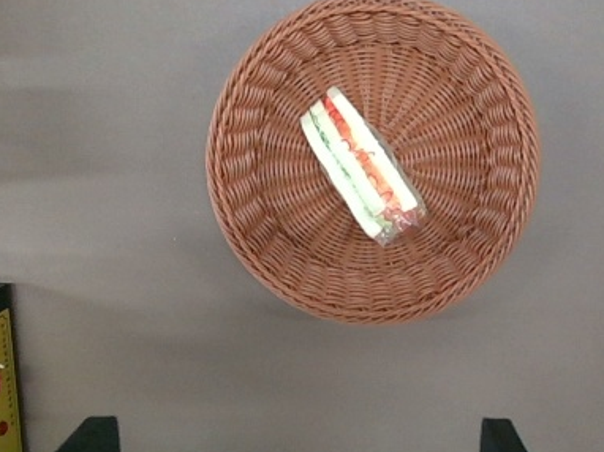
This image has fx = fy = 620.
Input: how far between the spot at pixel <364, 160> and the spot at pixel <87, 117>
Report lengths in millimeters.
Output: Around 284 millimeters.
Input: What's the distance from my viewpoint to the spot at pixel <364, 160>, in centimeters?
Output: Estimated at 49.7 centimeters.
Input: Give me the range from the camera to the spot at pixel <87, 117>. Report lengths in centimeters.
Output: Approximately 60.9 centimeters.
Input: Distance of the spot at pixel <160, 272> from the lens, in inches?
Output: About 25.0 inches.
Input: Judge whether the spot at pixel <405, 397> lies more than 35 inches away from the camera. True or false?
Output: False.
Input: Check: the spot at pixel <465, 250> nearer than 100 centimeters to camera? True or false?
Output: True.
